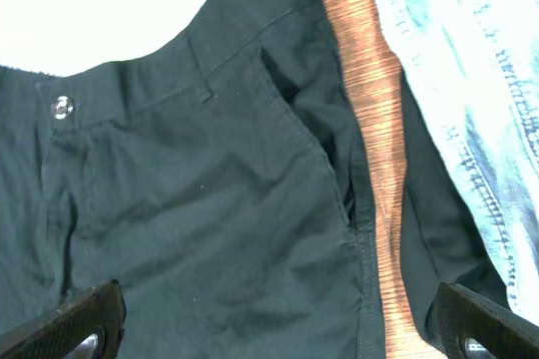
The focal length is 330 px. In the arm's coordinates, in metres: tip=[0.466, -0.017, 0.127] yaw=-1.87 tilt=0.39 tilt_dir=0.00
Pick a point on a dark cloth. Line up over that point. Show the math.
Dark cloth: at (186, 192)
Where the gripper would land: (311, 218)
Gap right in the picture ≈ -0.093 m
Gap up in the picture ≈ 0.016 m
Picture right, in the arm's axes = (cos(yaw), sin(yaw)) = (cos(-1.87), sin(-1.87)) = (-0.295, -0.956)
Picture up, in the arm's axes = (-sin(yaw), cos(yaw)) = (0.956, -0.295)
Move = gap right × picture right + gap up × picture up = -0.093 × (-0.295, -0.956) + 0.016 × (0.956, -0.295) = (0.043, 0.084) m
Target = tip + move = (0.466, -0.017) + (0.043, 0.084) = (0.509, 0.067) m
Distance to move = √(0.043² + 0.084²) = 0.094 m
Lined up to begin with (within 0.02 m)? 0.094 ≥ 0.02, so no
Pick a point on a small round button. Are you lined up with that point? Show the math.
Small round button: at (62, 108)
Where the gripper would land: (311, 218)
Gap right in the picture ≈ -0.195 m
Gap up in the picture ≈ 0.081 m
Picture right, in the arm's axes = (cos(yaw), sin(yaw)) = (cos(-1.87), sin(-1.87)) = (-0.295, -0.956)
Picture up, in the arm's axes = (-sin(yaw), cos(yaw)) = (0.956, -0.295)
Move = gap right × picture right + gap up × picture up = -0.195 × (-0.295, -0.956) + 0.081 × (0.956, -0.295) = (0.135, 0.163) m
Target = tip + move = (0.466, -0.017) + (0.135, 0.163) = (0.601, 0.146) m
Distance to move = √(0.135² + 0.163²) = 0.212 m
Lined up (within 0.02 m)? 0.212 ≥ 0.02, so no
